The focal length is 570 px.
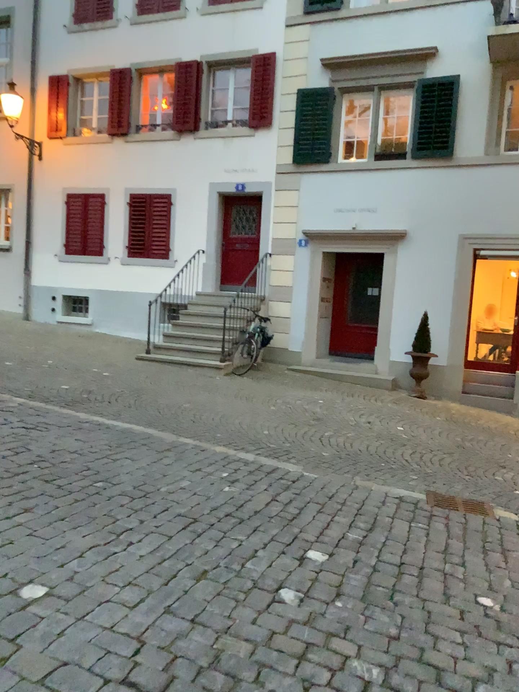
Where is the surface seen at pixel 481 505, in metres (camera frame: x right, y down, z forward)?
(1.85, 1.39, 4.76)

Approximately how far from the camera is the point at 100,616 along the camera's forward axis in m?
2.38

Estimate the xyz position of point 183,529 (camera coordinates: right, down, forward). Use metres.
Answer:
(-0.45, 1.15, 3.46)

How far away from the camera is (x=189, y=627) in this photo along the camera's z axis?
2393 mm

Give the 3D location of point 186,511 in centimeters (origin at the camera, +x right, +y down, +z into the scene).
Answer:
(-48, 114, 379)

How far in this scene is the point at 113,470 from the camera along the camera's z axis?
4391 millimetres

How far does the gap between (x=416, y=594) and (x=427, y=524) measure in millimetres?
1276

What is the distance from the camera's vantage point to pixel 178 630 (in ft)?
7.75

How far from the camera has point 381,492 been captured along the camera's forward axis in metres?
4.90

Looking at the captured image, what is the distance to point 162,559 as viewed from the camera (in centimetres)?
300

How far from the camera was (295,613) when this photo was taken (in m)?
2.63

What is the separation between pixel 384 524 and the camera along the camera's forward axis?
4090 mm

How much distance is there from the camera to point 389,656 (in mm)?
2404

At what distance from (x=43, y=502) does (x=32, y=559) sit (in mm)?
776
